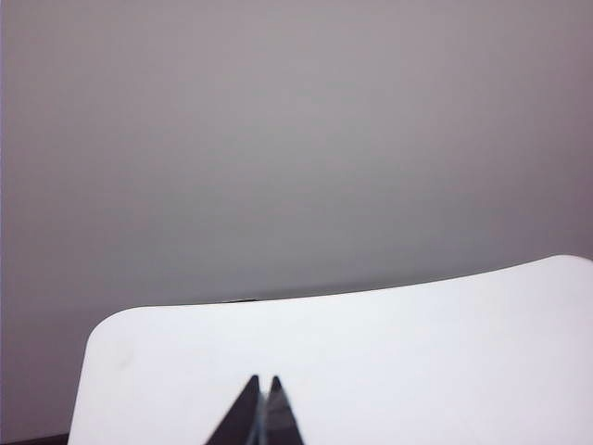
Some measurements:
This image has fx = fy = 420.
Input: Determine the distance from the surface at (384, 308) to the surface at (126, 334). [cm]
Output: 30.2cm
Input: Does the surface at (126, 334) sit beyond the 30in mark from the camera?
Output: no
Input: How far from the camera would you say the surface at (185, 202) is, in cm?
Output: 77.4cm
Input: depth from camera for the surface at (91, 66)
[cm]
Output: 62.3cm
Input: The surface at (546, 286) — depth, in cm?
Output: 59.0cm
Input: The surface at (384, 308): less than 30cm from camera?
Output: no
